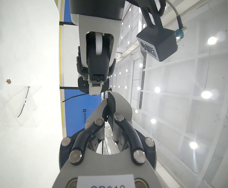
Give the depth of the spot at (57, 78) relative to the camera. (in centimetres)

The range from the camera to the spot at (57, 78) is 50.3 centimetres.

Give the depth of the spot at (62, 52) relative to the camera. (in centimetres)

The range from the camera to the spot at (62, 52) is 165.8 centimetres.

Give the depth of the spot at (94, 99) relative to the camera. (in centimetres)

The range from the camera to the spot at (94, 99) is 177.2 centimetres.

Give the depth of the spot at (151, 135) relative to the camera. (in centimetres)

The range from the camera to the spot at (151, 135) is 426.4 centimetres.

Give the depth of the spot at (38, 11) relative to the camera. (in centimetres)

The range from the camera to the spot at (38, 11) is 27.5 centimetres.

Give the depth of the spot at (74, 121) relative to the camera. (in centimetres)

The range from the camera to the spot at (74, 121) is 190.2 centimetres.

